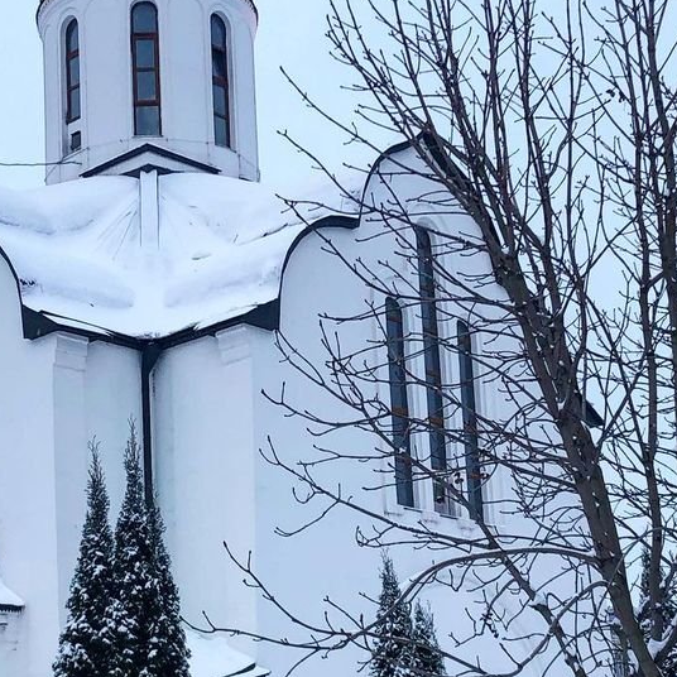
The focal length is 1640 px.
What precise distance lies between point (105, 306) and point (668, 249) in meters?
11.3

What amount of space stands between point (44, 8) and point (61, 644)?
36.4 feet

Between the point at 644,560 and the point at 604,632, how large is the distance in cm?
43

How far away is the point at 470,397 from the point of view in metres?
17.4

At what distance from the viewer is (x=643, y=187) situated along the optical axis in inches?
206

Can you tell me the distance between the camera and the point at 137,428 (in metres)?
15.2

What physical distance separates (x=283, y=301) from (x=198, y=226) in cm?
302

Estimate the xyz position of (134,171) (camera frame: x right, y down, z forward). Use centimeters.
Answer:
(-239, -196, 1904)

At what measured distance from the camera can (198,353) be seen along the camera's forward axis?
599 inches

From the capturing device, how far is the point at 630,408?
5.42 m

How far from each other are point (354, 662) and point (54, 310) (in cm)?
422

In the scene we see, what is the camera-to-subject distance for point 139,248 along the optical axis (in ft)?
57.3

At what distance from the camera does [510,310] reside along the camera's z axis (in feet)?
17.1

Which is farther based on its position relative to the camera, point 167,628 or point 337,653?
point 337,653

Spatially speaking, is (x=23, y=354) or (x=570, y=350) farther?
(x=23, y=354)

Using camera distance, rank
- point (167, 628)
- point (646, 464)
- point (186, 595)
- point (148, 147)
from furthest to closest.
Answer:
point (148, 147), point (186, 595), point (167, 628), point (646, 464)

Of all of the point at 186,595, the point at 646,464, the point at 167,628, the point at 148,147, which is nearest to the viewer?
the point at 646,464

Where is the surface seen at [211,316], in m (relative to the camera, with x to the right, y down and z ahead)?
(-1.19, -0.21, 15.29)

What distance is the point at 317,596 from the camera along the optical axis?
14766mm

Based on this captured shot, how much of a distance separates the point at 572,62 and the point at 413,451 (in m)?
10.4

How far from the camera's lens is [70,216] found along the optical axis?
58.9 ft

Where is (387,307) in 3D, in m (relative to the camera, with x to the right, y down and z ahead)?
(0.19, -0.12, 6.43)

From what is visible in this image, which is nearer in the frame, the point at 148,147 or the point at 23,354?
the point at 23,354
